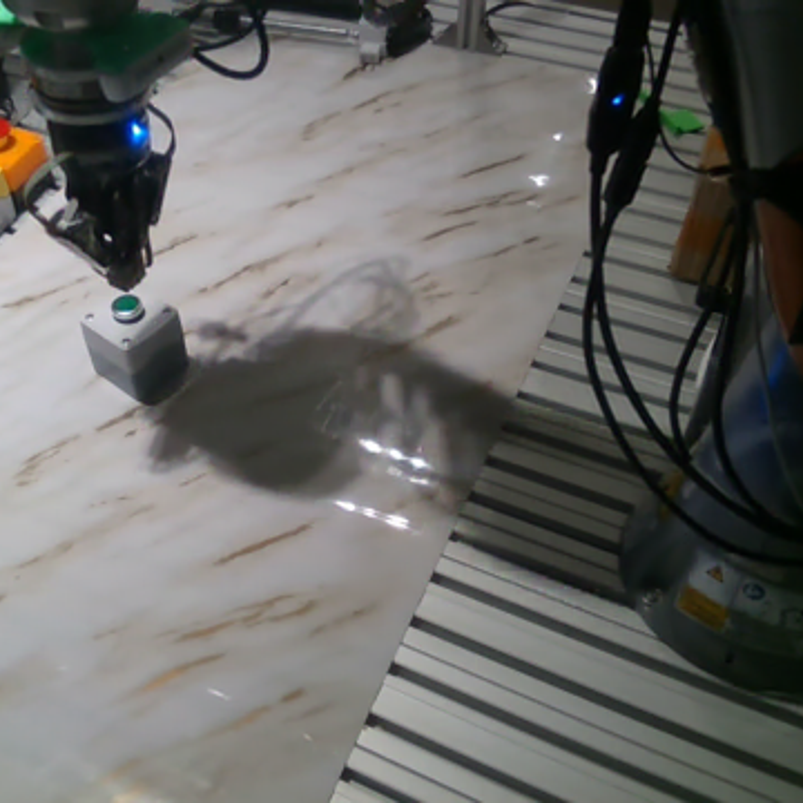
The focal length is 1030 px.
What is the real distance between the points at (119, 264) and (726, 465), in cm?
49.7
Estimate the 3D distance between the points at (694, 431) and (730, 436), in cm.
3.7
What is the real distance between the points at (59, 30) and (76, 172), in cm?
12.0
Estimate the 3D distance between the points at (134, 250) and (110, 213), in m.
0.061
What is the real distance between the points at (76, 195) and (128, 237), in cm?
8.1
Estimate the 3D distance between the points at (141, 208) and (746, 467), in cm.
49.9
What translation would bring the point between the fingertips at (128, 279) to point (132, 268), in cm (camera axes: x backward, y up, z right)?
0.6, 0.9, 0.5
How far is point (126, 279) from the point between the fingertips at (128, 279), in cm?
1.9
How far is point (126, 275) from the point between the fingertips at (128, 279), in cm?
2.3
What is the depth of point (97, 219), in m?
0.807
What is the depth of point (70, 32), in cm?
68.0
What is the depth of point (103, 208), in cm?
80.4
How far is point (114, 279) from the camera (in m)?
0.867
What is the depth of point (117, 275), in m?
0.861
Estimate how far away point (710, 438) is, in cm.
71.2
